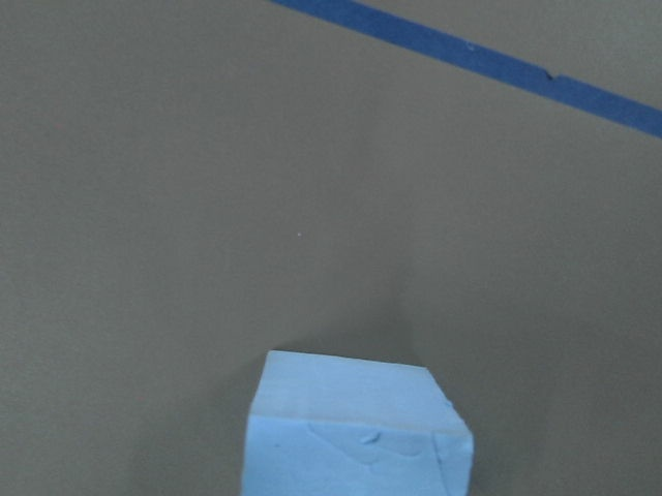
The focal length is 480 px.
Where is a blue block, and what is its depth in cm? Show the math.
Location: (341, 426)
Edge pixels: (247, 423), (463, 423)
Size in pixels = 463 - 247 = 216 px
Real size ≈ 6.0 cm
Distance = focal length × real size / size in pixels = 480 × 6.0 / 216 = 13.3 cm
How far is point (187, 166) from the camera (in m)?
0.18
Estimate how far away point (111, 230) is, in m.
0.18
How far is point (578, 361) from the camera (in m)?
0.19
